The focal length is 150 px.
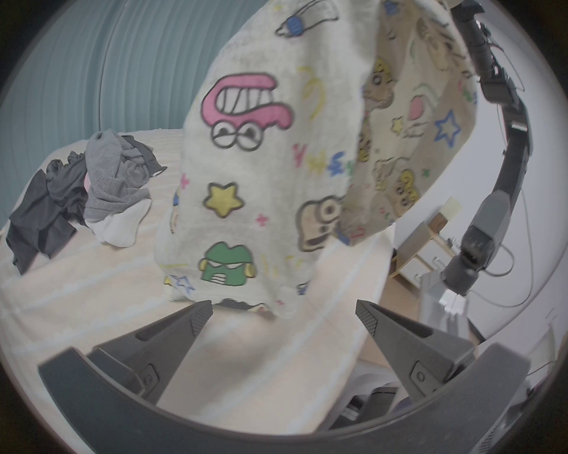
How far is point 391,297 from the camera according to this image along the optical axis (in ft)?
2.833

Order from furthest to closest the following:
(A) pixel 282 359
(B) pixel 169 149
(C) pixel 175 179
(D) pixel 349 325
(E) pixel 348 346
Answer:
(B) pixel 169 149, (C) pixel 175 179, (D) pixel 349 325, (E) pixel 348 346, (A) pixel 282 359

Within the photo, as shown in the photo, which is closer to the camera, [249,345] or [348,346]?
[249,345]

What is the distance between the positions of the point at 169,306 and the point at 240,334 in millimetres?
101

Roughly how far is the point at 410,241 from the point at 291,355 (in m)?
1.374

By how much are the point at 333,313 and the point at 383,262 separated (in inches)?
10.95

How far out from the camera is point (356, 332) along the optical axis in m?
0.217

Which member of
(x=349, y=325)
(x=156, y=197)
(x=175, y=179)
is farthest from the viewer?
(x=175, y=179)

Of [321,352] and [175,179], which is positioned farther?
[175,179]

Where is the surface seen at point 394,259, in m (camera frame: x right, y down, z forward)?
(0.973, 0.284, 1.137)

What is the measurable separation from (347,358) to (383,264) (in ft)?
0.996

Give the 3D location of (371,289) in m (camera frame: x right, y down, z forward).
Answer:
(0.202, 0.143, 0.305)

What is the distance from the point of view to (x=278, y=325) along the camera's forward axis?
0.195 meters

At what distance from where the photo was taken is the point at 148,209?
26.5 cm

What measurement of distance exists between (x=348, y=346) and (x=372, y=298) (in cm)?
13.2

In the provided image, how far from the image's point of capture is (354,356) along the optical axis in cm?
18.6

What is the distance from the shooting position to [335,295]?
26.4 cm

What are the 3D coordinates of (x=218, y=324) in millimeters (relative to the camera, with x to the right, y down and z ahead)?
(-83, 127, 170)

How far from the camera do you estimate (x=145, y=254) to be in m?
0.197

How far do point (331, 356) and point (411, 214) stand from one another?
1433 millimetres

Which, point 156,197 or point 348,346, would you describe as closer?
point 348,346

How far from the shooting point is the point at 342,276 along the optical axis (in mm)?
304

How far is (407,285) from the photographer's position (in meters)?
0.980
